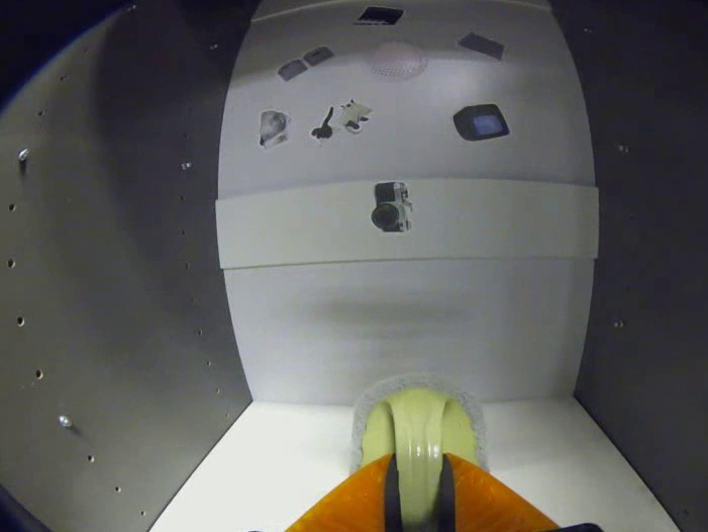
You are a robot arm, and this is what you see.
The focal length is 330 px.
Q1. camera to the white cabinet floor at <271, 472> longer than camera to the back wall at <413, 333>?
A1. no

